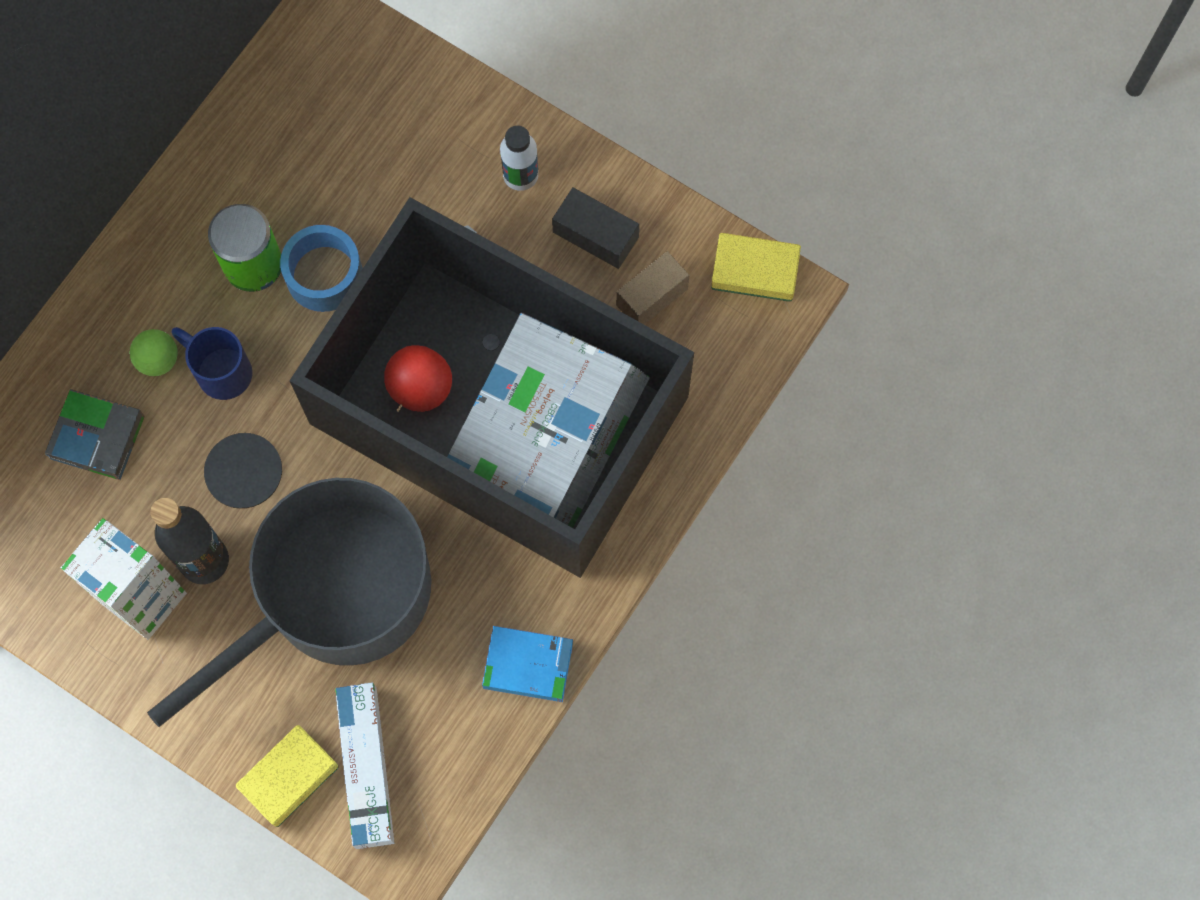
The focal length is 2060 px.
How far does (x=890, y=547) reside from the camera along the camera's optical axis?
121.75 inches

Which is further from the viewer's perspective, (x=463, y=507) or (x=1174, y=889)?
(x=1174, y=889)

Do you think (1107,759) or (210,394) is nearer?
(210,394)

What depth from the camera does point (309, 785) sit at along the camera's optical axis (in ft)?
7.69

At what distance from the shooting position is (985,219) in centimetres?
324.0

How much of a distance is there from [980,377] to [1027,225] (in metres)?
0.27

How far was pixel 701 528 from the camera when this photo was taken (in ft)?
10.17

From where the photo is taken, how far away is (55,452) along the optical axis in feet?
8.06

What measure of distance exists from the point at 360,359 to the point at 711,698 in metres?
0.84

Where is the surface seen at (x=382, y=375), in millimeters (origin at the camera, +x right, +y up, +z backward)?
(-265, 91, -2513)

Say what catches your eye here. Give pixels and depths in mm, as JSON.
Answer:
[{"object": "coaster", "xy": [243, 470], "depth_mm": 2479}, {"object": "mug", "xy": [216, 361], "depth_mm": 2517}]

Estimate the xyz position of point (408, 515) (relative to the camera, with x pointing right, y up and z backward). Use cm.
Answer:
(-21.9, -7.5, -235.6)

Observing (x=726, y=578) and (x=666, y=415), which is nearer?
(x=666, y=415)

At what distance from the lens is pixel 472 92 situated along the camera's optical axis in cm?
262.2

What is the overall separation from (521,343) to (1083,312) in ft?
3.79

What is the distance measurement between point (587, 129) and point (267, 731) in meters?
0.85

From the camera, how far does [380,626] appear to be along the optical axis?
242.6 centimetres

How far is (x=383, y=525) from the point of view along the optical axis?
8.070 feet
